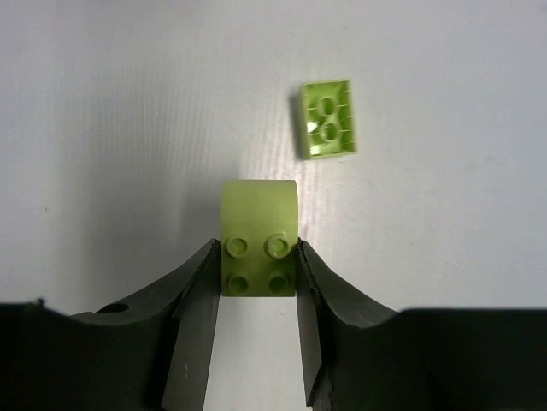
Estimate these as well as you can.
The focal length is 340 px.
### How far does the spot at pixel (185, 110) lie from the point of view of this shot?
22.2 cm

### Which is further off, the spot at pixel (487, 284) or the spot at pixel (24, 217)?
The spot at pixel (487, 284)

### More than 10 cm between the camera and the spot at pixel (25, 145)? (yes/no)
Yes

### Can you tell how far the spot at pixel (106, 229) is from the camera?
22.2 cm

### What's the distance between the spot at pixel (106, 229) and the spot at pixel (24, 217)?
5.1 cm

